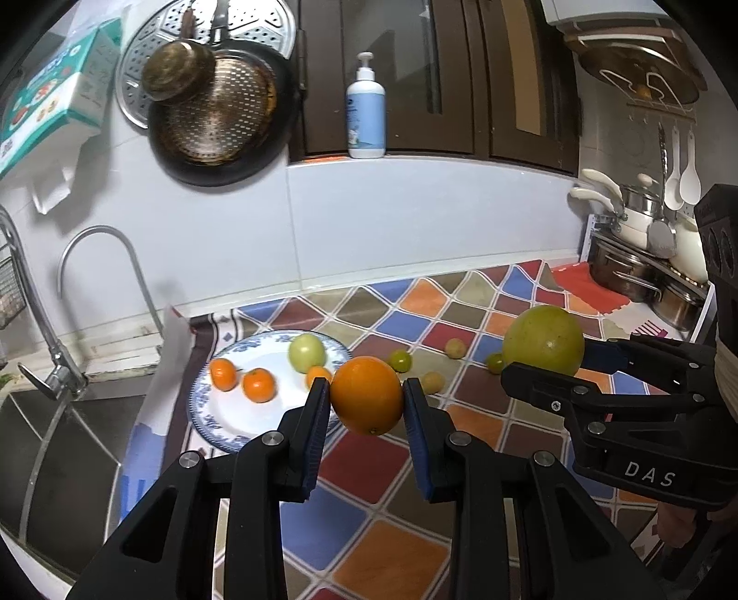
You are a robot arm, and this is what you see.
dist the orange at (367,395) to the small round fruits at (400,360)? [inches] 9.4in
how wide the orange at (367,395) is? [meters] 0.028m
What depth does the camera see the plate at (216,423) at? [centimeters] 26.7cm
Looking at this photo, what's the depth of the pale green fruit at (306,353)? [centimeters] 33.3cm
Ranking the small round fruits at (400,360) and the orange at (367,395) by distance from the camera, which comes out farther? the small round fruits
